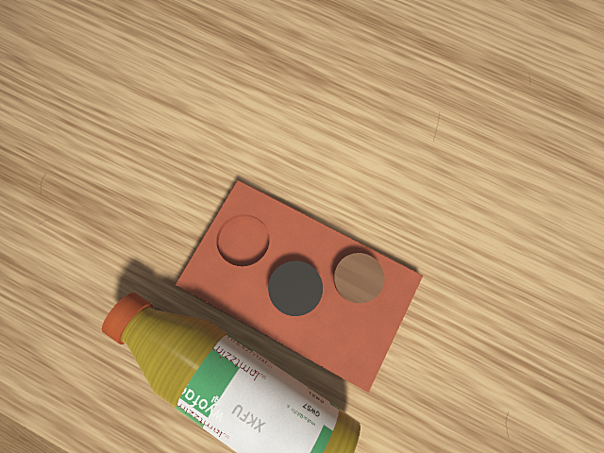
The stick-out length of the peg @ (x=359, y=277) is 0.008 metres.
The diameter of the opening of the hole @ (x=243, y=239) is 0.038 metres.
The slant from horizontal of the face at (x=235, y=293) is 0 deg.
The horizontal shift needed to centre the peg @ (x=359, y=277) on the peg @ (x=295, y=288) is 0.043 metres.
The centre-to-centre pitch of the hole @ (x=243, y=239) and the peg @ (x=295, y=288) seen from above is 0.051 metres.
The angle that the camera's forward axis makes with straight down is 13 deg.
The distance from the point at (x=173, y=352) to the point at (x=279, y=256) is 0.094 metres.
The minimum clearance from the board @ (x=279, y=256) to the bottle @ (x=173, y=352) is 0.012 metres.
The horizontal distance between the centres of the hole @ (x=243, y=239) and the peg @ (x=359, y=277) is 0.085 metres.
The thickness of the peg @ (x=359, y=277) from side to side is 0.034 metres.
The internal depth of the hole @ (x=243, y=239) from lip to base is 0.007 metres.
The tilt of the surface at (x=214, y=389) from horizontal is 2 deg.
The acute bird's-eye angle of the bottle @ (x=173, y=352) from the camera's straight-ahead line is 57 deg.
